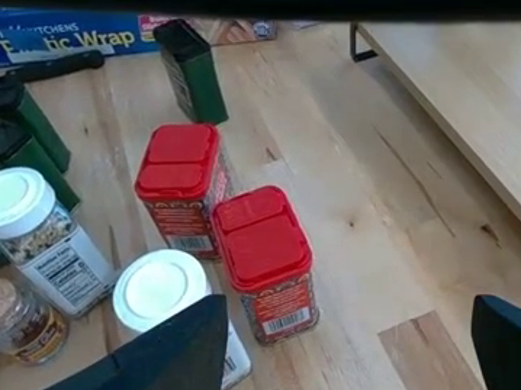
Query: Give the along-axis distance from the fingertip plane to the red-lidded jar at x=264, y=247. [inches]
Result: 5.7 in.
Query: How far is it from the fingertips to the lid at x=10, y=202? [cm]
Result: 23.4 cm.
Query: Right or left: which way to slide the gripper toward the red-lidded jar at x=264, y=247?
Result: Left.
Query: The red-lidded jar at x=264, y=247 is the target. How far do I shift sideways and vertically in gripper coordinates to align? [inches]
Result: Left by 1.4 in and down by 1.7 in.
